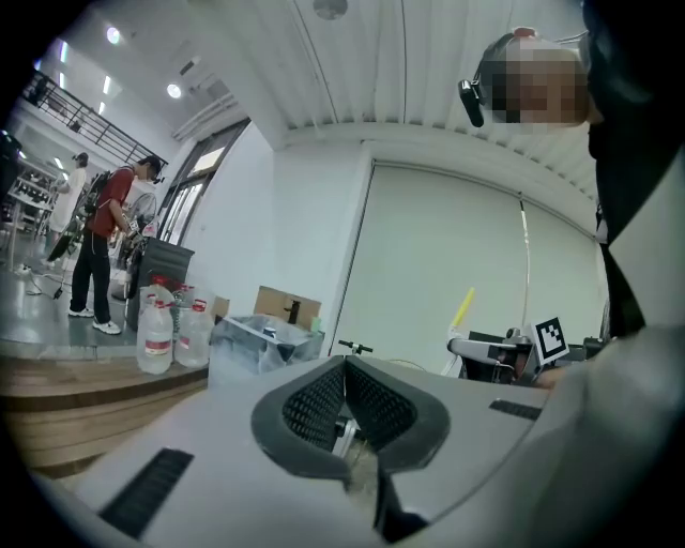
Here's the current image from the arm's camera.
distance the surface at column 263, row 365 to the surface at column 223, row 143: 4.85 m
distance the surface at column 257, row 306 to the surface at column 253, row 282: 0.24 m
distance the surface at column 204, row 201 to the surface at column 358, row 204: 2.33 m
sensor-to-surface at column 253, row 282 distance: 1.41 m
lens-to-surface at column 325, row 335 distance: 1.18 m
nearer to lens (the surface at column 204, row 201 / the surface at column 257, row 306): The surface at column 257, row 306
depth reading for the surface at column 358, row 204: 1.33 m
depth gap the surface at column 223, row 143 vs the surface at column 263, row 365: 2.09 m
